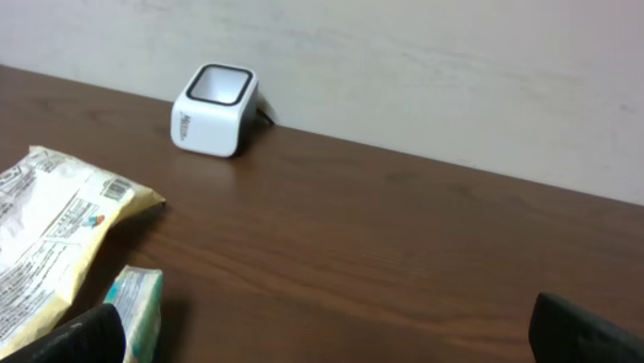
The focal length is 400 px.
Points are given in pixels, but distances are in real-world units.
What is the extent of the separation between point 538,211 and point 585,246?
74mm

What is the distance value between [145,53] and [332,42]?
0.987 ft

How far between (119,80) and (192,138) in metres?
0.256

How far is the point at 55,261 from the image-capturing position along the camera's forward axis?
11.06 inches

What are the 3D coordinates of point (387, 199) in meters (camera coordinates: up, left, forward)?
(-0.023, -0.081, 0.491)

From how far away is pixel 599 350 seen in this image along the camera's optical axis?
0.072 m

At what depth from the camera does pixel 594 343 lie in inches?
2.87

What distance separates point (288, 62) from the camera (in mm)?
594

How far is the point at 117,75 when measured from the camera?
0.660 meters

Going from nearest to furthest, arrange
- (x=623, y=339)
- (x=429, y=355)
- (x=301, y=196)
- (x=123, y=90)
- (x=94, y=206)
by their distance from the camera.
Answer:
(x=623, y=339) → (x=429, y=355) → (x=94, y=206) → (x=301, y=196) → (x=123, y=90)

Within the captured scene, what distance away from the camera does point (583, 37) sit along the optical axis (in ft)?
1.658

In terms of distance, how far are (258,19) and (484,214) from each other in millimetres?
408

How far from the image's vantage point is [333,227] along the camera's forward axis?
42.5cm

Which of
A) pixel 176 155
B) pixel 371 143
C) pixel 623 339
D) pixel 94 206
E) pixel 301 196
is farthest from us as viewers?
pixel 371 143

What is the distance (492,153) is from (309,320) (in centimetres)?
41.5

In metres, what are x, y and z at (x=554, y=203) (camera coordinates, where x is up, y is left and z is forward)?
(-0.031, -0.322, 0.550)

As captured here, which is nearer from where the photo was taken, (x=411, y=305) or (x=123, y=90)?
(x=411, y=305)

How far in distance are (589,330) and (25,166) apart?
1.283 ft

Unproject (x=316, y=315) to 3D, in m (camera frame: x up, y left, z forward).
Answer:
(-0.107, 0.004, 0.316)

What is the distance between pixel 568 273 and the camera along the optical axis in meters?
0.414

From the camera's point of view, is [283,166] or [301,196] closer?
[301,196]

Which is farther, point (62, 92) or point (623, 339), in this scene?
point (62, 92)

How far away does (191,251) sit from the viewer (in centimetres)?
35.7
